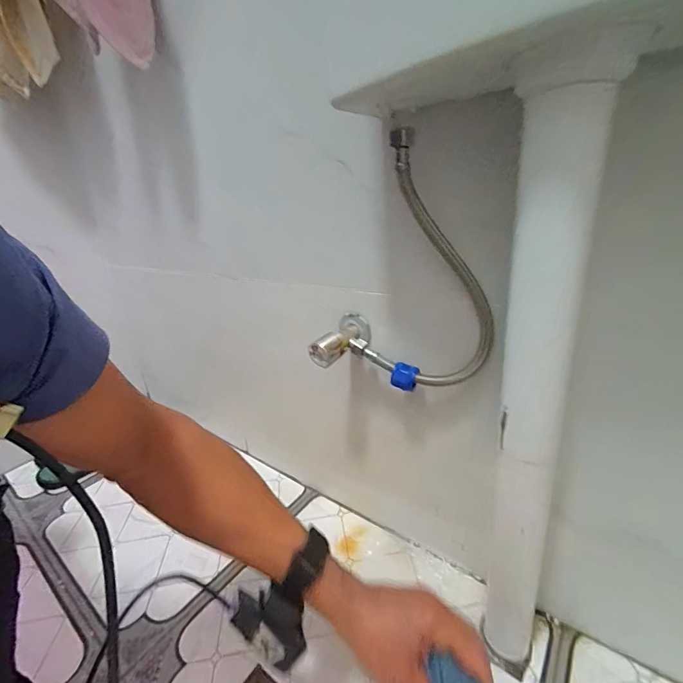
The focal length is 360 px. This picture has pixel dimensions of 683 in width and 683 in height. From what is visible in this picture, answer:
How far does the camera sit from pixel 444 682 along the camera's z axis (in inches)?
11.41

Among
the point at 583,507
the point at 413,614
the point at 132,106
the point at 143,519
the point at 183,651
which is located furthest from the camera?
the point at 143,519

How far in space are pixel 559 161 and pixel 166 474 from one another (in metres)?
0.408

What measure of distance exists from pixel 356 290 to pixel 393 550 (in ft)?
1.297

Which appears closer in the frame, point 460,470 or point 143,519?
point 460,470

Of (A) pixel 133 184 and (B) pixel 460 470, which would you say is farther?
(A) pixel 133 184

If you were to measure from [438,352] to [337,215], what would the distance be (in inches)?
8.64

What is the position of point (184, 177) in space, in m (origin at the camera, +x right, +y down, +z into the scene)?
(-0.254, -0.264, 0.582)

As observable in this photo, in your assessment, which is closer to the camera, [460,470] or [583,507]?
[583,507]

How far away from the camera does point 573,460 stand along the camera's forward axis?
0.410 metres

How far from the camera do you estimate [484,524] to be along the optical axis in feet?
1.532

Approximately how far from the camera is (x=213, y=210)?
1.949 feet

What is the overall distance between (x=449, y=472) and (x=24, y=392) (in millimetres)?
447

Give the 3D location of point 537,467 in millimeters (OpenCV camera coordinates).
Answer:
(227, 146, 417)

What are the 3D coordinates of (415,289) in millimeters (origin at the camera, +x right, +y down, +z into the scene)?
(83, -59, 404)

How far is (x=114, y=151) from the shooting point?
639mm

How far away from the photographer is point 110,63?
0.535 metres

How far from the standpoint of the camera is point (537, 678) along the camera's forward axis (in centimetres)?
38.9

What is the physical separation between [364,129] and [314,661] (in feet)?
1.873

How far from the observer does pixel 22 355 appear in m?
0.184

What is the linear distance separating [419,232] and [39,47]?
663mm

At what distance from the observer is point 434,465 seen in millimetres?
491

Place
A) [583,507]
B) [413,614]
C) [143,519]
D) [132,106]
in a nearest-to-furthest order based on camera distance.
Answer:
[413,614]
[583,507]
[132,106]
[143,519]
